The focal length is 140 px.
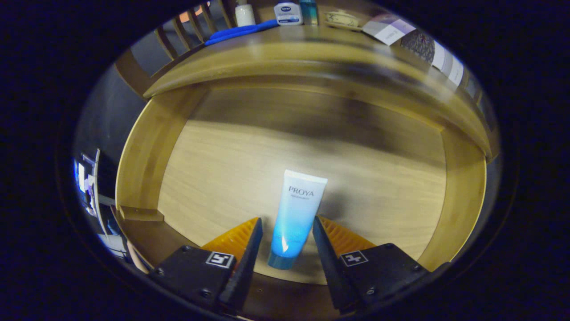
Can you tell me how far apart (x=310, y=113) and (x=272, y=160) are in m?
0.097

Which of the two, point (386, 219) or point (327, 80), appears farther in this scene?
point (327, 80)

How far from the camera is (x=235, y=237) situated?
97 millimetres

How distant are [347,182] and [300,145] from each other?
79mm

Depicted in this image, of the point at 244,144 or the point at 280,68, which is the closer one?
the point at 280,68

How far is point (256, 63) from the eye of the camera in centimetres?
7.3

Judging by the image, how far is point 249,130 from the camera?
0.652 ft

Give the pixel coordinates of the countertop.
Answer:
(285, 44)

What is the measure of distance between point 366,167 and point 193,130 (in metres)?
0.285

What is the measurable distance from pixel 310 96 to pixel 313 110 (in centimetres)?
3.6

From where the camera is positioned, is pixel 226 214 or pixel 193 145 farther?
pixel 193 145

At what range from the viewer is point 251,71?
8.0 centimetres

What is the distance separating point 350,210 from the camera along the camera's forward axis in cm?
14.7

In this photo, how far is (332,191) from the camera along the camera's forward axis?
0.158 m

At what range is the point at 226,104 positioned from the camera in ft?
0.736

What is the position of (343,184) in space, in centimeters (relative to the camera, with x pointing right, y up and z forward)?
(6.4, -3.0, 15.9)

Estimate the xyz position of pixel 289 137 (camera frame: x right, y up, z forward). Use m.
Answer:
(0.001, 0.038, 0.188)

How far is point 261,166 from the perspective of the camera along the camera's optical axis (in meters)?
0.178
